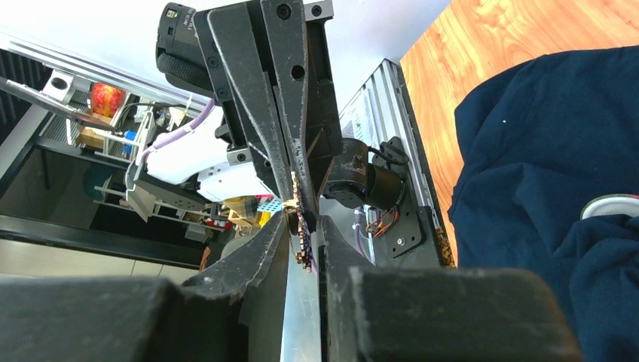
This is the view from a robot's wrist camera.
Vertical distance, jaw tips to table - 26.8 cm
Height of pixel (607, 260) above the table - 11.1 cm
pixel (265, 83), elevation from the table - 29.7 cm
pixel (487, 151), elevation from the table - 2.1 cm
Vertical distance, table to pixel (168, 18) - 36.2 cm
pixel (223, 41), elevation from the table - 32.2 cm
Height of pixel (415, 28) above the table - 0.0 cm
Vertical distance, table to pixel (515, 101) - 1.8 cm
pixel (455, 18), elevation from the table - 0.0 cm
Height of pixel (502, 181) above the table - 3.1 cm
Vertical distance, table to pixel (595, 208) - 7.8 cm
